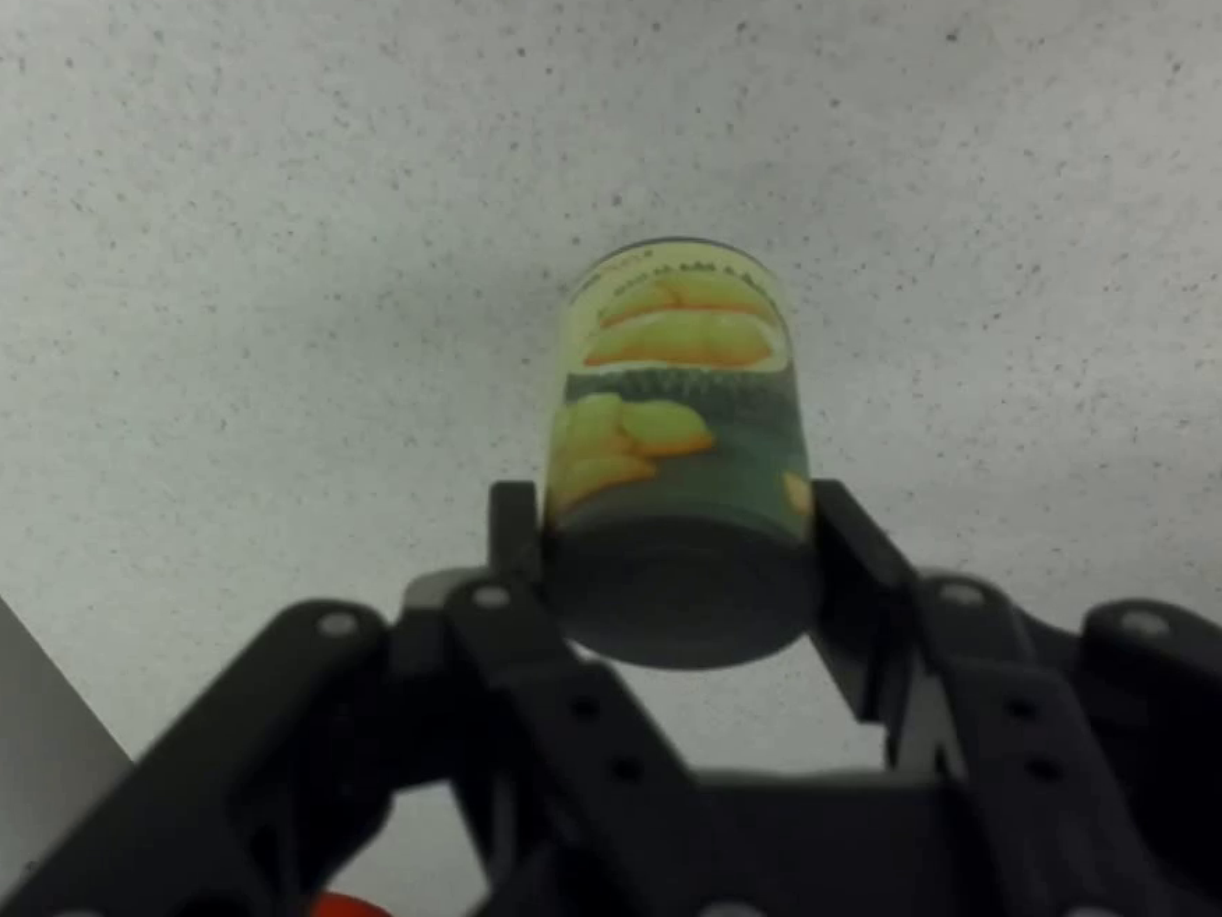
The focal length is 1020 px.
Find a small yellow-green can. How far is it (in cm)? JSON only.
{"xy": [680, 584], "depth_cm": 15.2}
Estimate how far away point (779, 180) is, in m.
0.267
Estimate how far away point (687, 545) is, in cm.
14.7
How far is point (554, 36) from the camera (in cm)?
25.1
